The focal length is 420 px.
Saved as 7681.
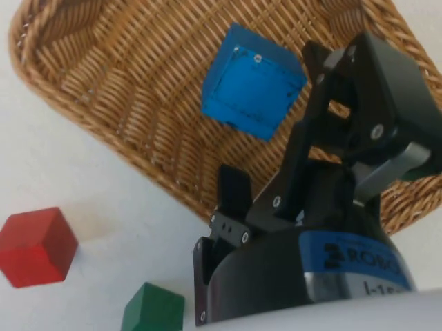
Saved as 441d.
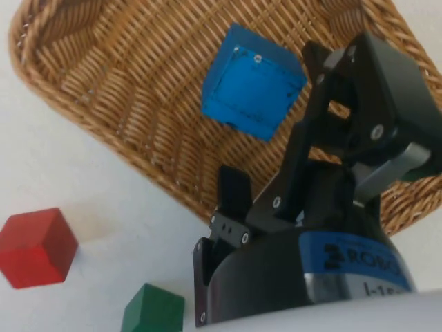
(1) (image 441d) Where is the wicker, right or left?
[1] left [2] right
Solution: [1]
